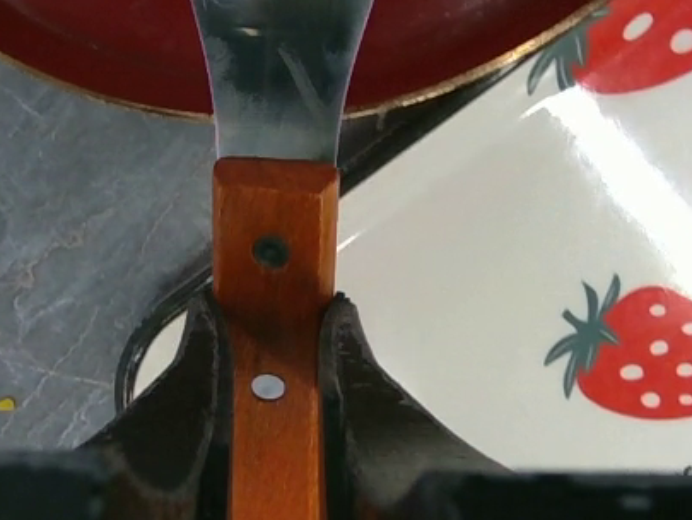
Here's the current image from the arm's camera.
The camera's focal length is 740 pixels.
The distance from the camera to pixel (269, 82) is 12.8 cm.
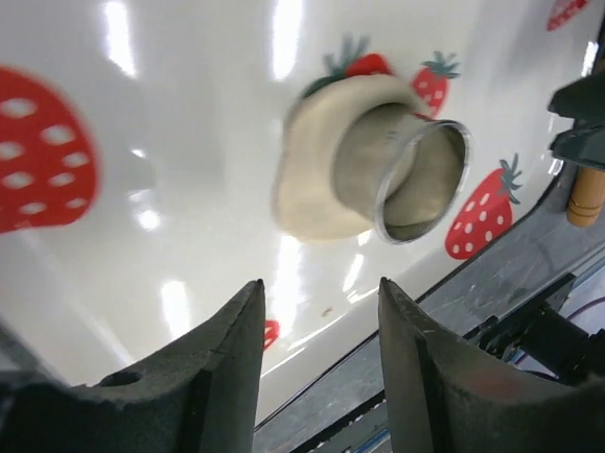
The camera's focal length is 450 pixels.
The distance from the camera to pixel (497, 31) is 23.4 cm.
